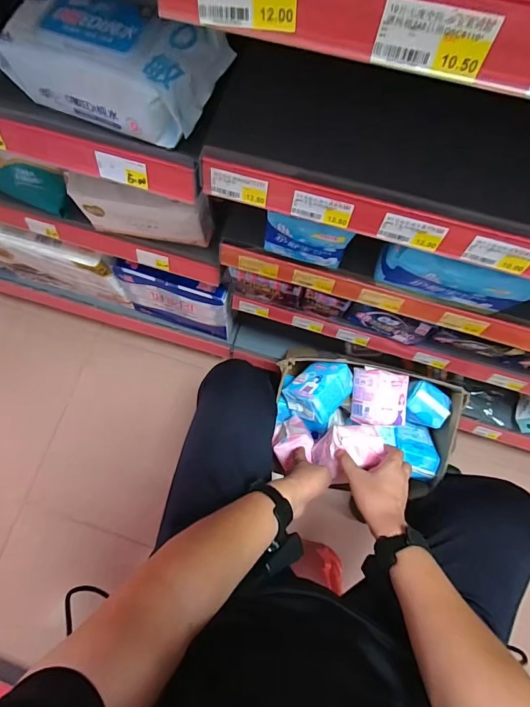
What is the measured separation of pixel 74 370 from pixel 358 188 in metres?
1.038

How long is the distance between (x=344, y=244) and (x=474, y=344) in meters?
0.336

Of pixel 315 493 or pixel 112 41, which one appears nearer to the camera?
pixel 112 41

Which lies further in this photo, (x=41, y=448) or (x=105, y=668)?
(x=41, y=448)

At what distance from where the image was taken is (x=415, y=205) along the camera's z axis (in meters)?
0.352

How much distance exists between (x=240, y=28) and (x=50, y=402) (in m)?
1.142

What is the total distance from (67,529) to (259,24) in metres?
1.225

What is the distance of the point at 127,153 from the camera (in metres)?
0.403

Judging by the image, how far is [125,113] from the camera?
35.9 centimetres

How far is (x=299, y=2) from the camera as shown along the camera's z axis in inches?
8.12

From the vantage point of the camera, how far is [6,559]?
0.998m

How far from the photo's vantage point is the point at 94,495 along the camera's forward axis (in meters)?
1.101

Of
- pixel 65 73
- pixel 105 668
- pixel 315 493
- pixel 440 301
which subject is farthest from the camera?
pixel 315 493

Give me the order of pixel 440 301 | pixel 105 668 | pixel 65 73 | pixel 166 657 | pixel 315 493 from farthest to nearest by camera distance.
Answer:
pixel 315 493
pixel 440 301
pixel 65 73
pixel 166 657
pixel 105 668

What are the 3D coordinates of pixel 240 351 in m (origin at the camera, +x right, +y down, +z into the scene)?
(-0.065, -0.006, 0.996)

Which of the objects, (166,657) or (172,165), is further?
(172,165)

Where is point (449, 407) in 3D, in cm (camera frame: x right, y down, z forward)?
(37.3, 10.9, 78.2)

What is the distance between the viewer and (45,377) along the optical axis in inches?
44.70

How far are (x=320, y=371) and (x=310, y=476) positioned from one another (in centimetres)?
25.2

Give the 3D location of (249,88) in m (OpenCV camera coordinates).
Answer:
(-0.020, -0.328, 0.458)

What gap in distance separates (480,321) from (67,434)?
3.543ft

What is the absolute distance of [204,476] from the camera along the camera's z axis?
21.31 inches

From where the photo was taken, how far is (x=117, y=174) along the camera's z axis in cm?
41.9
